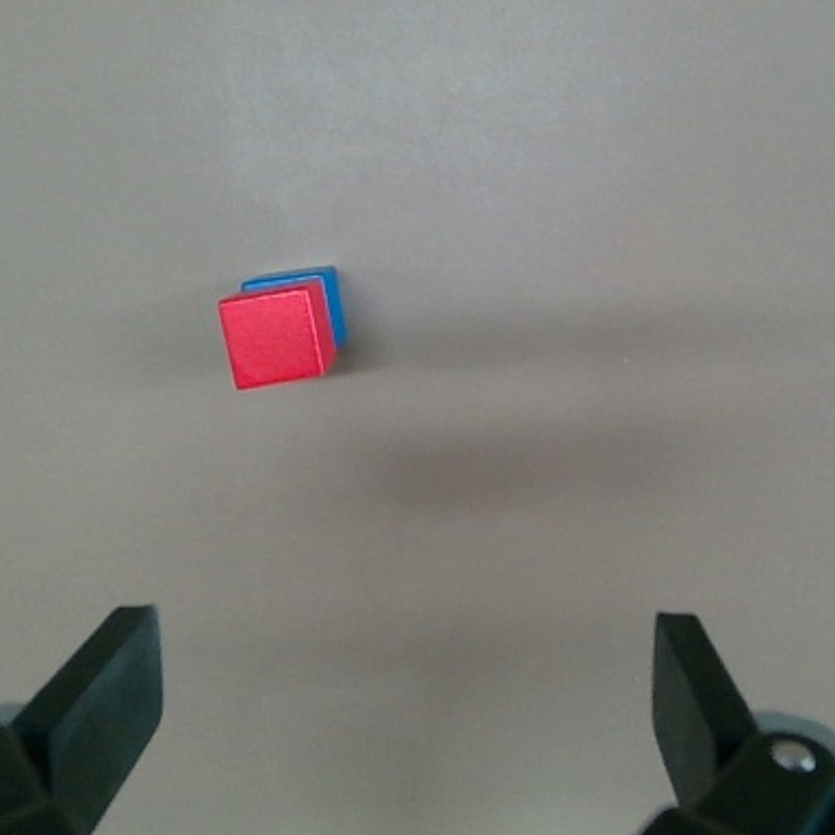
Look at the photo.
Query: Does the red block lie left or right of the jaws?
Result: left
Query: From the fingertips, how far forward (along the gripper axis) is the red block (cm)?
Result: 28.6
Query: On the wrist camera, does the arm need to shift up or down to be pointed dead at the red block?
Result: up
